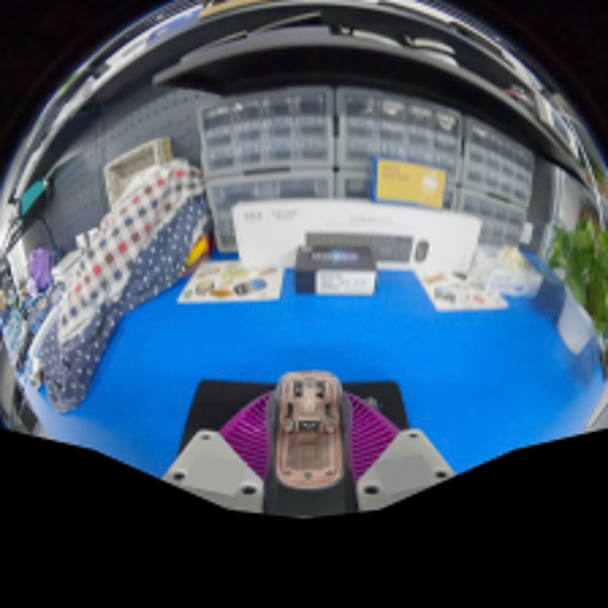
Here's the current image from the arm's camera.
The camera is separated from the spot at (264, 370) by 30.8 centimeters.
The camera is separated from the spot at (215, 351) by 33.6 centimeters.
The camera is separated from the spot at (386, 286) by 44.8 centimeters.
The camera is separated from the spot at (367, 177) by 43.1 centimeters.
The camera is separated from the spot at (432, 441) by 20.8 centimeters.
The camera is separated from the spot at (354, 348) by 33.1 centimeters.
